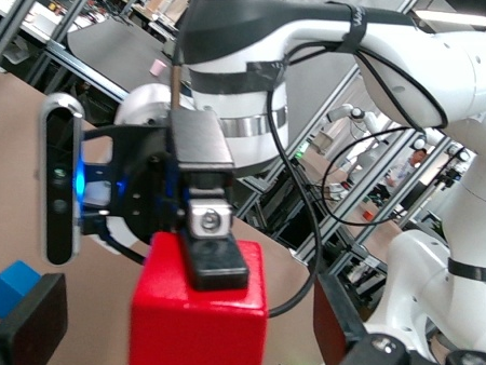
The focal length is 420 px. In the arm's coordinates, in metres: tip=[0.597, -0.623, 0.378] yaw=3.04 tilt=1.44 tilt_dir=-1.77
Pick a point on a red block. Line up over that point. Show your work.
Red block: at (197, 319)
Spot straight below the gripper: (137, 351)
Error right in the image: about 0.015 m
Error up in the image: about 0.006 m
Image right, in the arm's axes = (cos(yaw), sin(yaw)) = (cos(3.04), sin(3.04)) = (-0.995, 0.101)
Image up, in the arm's axes = (-sin(yaw), cos(yaw)) = (-0.101, -0.995)
Move = error right * image right + error up * image up = 0.015 * (-0.995, 0.101) + 0.006 * (-0.101, -0.995) = (-0.016, -0.004) m
New position = tip + move = (0.597, -0.623) + (-0.016, -0.004) = (0.581, -0.627) m
Length of the move = sqrt((-0.016)^2 + (-0.004)^2) = 0.016 m
Lined up already (within 0.02 m)? 0.016 < 0.02, so yes
